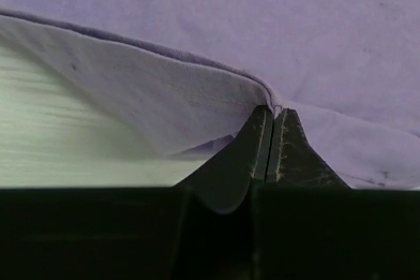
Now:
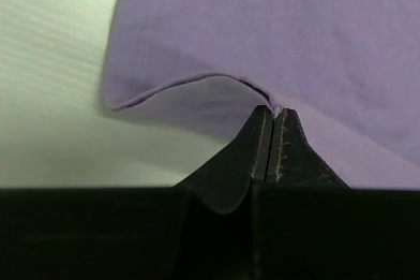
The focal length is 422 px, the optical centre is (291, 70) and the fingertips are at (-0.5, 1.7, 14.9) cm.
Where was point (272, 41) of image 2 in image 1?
[114, 42]
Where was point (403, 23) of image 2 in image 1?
[255, 4]
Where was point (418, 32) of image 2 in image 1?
[274, 11]
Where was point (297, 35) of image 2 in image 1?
[140, 33]
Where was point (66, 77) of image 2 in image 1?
out of view
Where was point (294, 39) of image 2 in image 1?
[137, 37]
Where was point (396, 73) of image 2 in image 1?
[263, 53]
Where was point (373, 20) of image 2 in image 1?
[221, 7]
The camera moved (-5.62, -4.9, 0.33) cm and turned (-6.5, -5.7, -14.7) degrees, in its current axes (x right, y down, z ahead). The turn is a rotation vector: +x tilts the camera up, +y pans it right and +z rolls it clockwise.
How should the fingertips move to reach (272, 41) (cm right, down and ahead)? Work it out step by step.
In image 1: (114, 42)
Lens distortion: small
Corrected for the turn = (114, 42) rotated by (6.5, 5.7, 14.7) degrees = (177, -43)
Shift in x = 177 - 272 = -95 px
Pixels from centre = 177 - 291 = -114 px
Depth = (focal length * move right - pixels from centre * move ahead) / shift = (422 * (-5.62) - (-114) * 0.33) / (-95) = (-2371.64 - (-37.62)) / (-95) = -2334.02 / (-95) = 24.6 cm
Right of the camera = (x - centre x) * depth / focal length = (272 - 291) * 24.6 / 422 = -1.1 cm
Down from the camera = (y - centre y) * depth / focal length = (41 - 70) * 24.6 / 422 = -1.7 cm
Offset = (right, down, depth) - fingertips = (-1.1, -1.7, 24.6) - (-0.5, 1.7, 14.9) = (-0.6, -3.4, 9.7) cm
Between the fingers? no
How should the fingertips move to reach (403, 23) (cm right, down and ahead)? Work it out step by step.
In image 1: (255, 4)
Lens distortion: small
Corrected for the turn = (255, 4) rotated by (6.5, 5.7, 14.7) degrees = (321, -47)
Shift in x = 321 - 403 = -82 px
Pixels from centre = 321 - 291 = 30 px
Depth = (focal length * move right - pixels from centre * move ahead) / shift = (422 * (-5.62) - 30 * 0.33) / (-82) = (-2371.64 - 9.9) / (-82) = -2381.54 / (-82) = 29.0 cm
Right of the camera = (x - centre x) * depth / focal length = (403 - 291) * 29.0 / 422 = 7.7 cm
Down from the camera = (y - centre y) * depth / focal length = (23 - 70) * 29.0 / 422 = -3.2 cm
Offset = (right, down, depth) - fingertips = (7.7, -3.2, 29.0) - (-0.5, 1.7, 14.9) = (8.2, -4.9, 14.1) cm
Between the fingers? no
